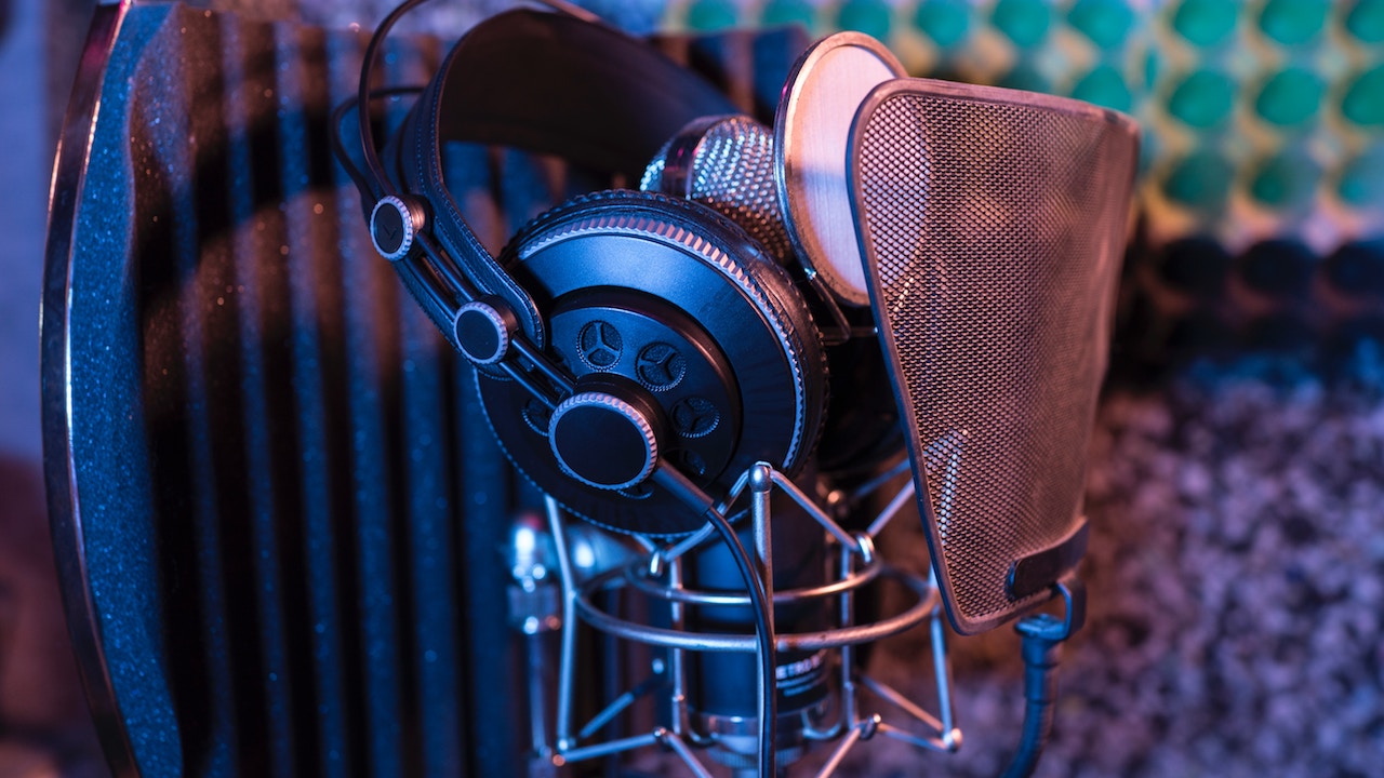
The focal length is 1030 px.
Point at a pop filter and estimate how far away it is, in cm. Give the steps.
Position in the image: (994, 316)
Endpoints: (982, 88), (1007, 619)
Apparent size = √((1007 - 982)² + (619 - 88)²) = 532 px
Actual size ≈ 14.6 cm
Distance = focal length × actual size / apparent size = 1030 × 14.6 / 532 = 28.3 cm
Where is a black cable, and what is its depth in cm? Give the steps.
Position in the image: (756, 604)
Endpoints: (676, 468), (775, 776)
Apparent size = √((775 - 676)² + (776 - 468)²) = 324 px
Actual size ≈ 8.6 cm
Distance = focal length × actual size / apparent size = 1030 × 8.6 / 324 = 27.3 cm
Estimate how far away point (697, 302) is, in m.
0.27
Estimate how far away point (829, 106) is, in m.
0.28
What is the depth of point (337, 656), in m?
0.42
